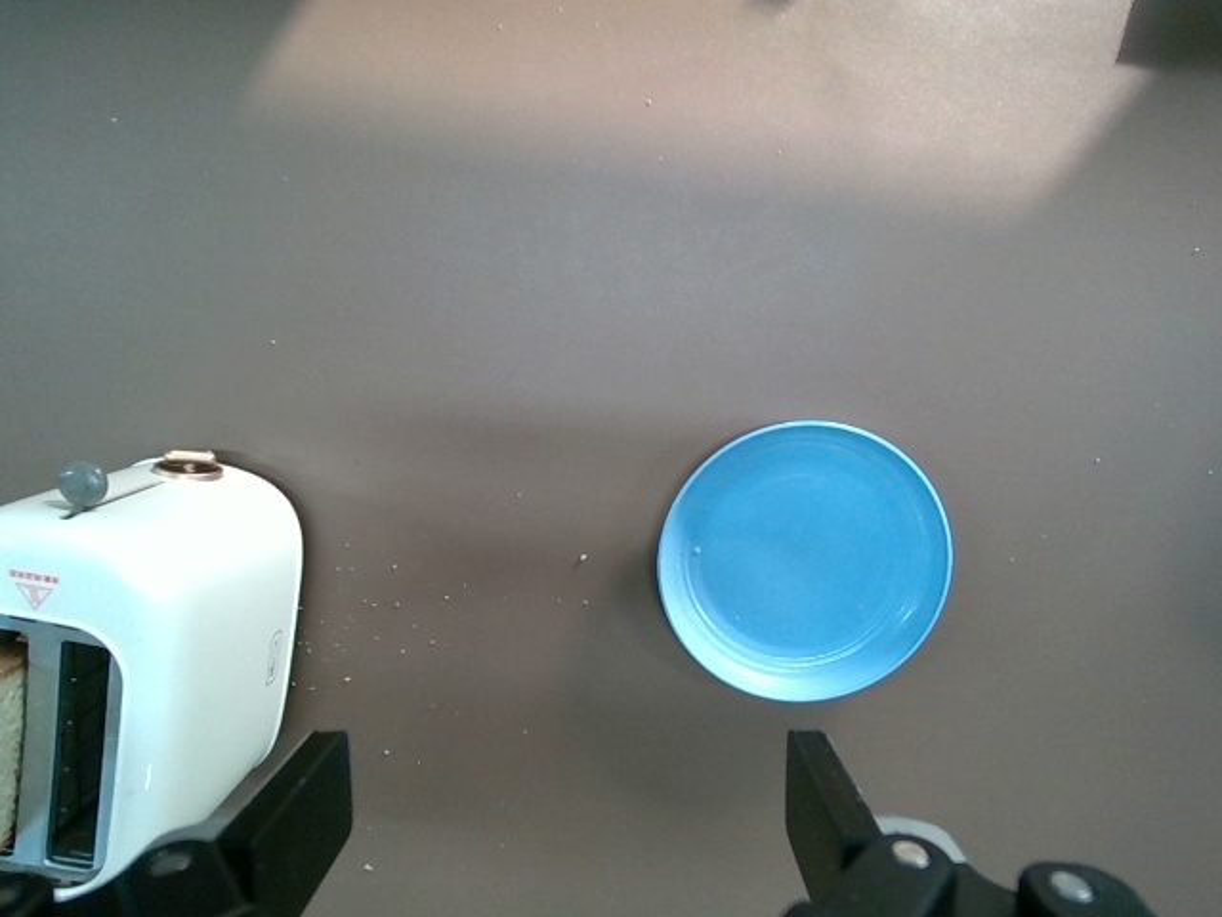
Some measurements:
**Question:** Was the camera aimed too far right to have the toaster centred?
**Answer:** Yes.

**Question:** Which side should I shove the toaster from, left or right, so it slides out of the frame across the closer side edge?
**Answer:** Right.

